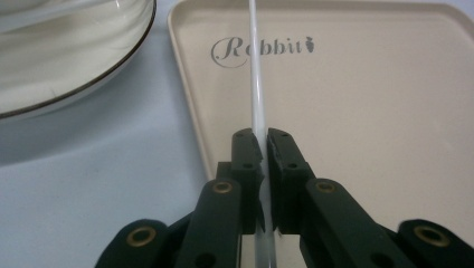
Comparing how far the spot at (x=110, y=112) and the spot at (x=465, y=126) are from the camera, the nearer is the spot at (x=110, y=112).
The beige tray at pixel (x=363, y=112) is at a depth of 8 inches.
In this image, the depth of the spot at (x=432, y=26) is roughly 12 inches.
Measured from the camera, the spot at (x=34, y=200) is 5 inches away.
